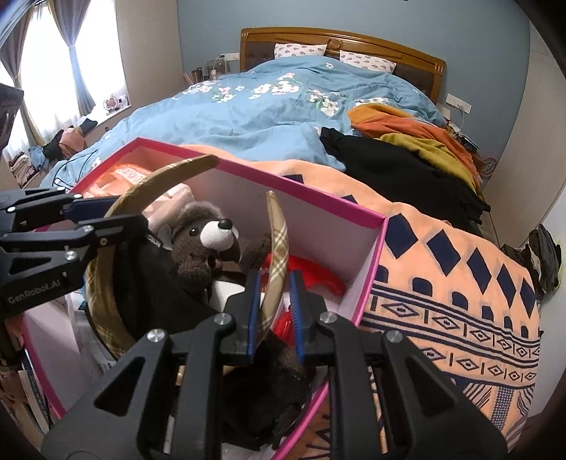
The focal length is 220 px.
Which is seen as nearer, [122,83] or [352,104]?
[352,104]

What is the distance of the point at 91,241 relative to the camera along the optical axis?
0.289 feet

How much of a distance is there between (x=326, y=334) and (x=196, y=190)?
0.648 feet

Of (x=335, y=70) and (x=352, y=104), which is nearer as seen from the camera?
(x=352, y=104)

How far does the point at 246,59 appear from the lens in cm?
160.6

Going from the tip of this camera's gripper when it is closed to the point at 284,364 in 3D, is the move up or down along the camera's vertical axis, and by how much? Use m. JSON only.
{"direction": "down", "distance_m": 0.049}

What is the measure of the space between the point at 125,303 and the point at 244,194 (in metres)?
0.133

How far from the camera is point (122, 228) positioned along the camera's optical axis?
112mm

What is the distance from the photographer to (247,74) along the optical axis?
133.0 cm

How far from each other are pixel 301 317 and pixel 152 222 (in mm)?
136

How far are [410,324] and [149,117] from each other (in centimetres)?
114.9

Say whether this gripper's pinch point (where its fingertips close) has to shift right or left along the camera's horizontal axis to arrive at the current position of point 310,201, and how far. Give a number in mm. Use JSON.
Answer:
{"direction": "right", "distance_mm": 24}

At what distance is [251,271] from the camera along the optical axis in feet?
0.377

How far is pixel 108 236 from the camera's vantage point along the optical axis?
0.336 feet

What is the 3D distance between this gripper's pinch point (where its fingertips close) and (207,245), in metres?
0.053

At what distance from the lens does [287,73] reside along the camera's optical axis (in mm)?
1081

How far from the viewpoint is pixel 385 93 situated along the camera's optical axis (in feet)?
3.156

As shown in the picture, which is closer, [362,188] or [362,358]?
[362,358]

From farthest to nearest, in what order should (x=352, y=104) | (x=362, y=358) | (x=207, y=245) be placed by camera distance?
(x=352, y=104) > (x=207, y=245) > (x=362, y=358)

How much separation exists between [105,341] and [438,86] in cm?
199.4

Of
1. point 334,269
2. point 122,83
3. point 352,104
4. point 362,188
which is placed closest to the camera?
point 334,269

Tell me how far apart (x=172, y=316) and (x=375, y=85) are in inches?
55.58

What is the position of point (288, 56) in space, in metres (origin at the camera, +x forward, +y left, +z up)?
(1.316, -0.111, 1.275)

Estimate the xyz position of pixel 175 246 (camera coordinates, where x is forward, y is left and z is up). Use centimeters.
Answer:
(15.4, 7.6, -1.9)

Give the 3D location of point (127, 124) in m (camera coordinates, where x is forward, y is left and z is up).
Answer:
(0.813, 0.723, 0.479)

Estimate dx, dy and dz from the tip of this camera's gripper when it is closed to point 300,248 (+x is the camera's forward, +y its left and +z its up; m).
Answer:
(0.067, -0.022, 0.013)

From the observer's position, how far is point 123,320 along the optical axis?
0.117 metres
